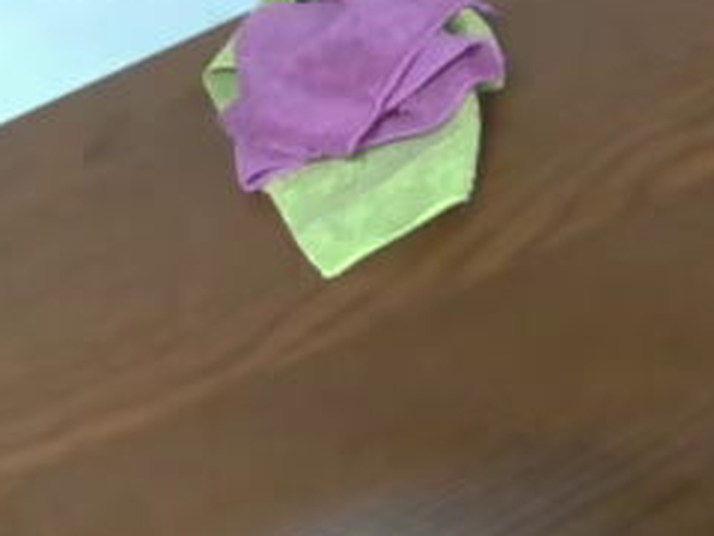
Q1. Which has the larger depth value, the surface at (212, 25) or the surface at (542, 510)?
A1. The surface at (212, 25).

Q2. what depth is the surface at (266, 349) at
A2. Approx. 51.8 cm.

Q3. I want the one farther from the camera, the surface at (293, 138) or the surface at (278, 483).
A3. The surface at (293, 138).

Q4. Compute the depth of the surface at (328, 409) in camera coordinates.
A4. Approx. 48.1 cm.

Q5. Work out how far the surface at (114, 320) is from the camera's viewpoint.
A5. Approx. 56.0 cm.

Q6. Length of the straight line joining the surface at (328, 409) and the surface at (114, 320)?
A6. Approx. 15.6 cm.

